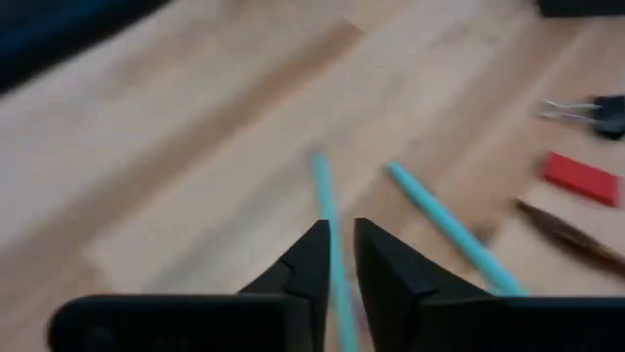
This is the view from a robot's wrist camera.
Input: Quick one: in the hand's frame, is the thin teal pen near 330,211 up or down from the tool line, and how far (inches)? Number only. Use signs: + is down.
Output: 1.5
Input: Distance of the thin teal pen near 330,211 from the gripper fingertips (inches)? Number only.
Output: 4.1
